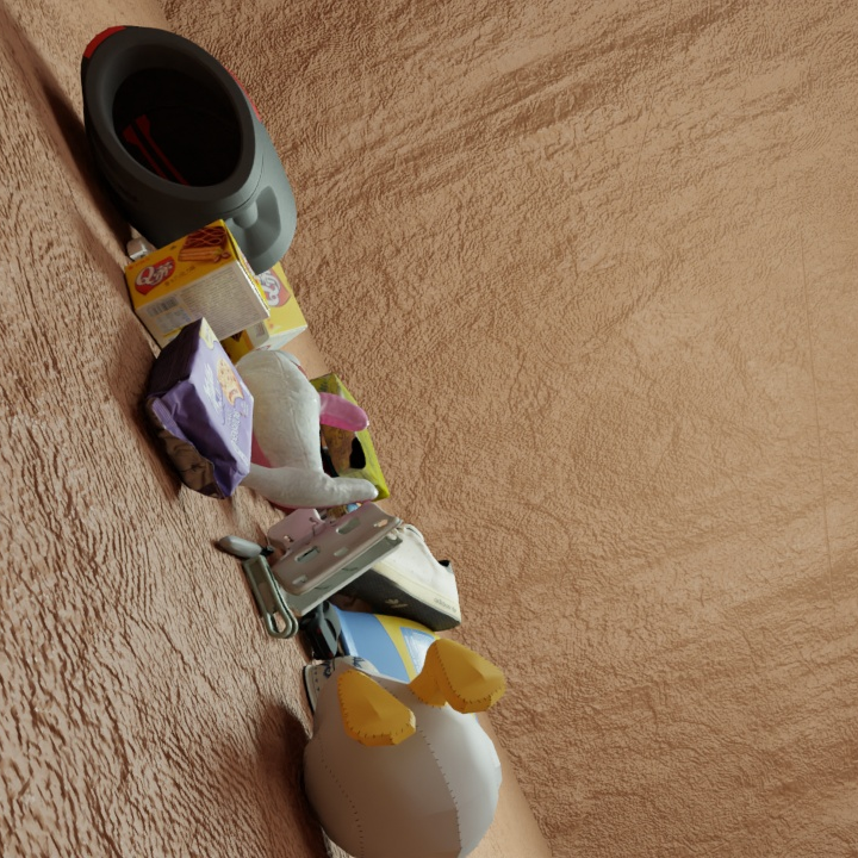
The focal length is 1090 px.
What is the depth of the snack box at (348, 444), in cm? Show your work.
Edges: (341, 380), (376, 498)
Actual span ≈ 14.1 cm
Span in pixels = √((376 - 341)² + (498 - 380)²) = 123 px
Distance from the camera = focal length × actual span / span in pixels = 1090 × 14.1 / 123 = 125.0 cm
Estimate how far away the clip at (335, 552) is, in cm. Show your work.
Edges: (285, 602), (401, 520)
Actual span ≈ 13.8 cm
Span in pixels = √((401 - 285)² + (602 - 520)²) = 142 px
Distance from the camera = focal length × actual span / span in pixels = 1090 × 13.8 / 142 = 105.9 cm
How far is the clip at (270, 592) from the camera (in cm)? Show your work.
Edges: (248, 558), (289, 638)
Actual span ≈ 7.7 cm
Span in pixels = √((289 - 248)² + (638 - 558)²) = 90 px
Distance from the camera = focal length × actual span / span in pixels = 1090 × 7.7 / 90 = 93.3 cm
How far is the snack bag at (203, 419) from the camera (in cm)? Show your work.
Edges: (162, 348), (241, 481)
Actual span ≈ 12.8 cm
Span in pixels = √((241 - 162)² + (481 - 348)²) = 155 px
Distance from the camera = focal length × actual span / span in pixels = 1090 × 12.8 / 155 = 90.0 cm
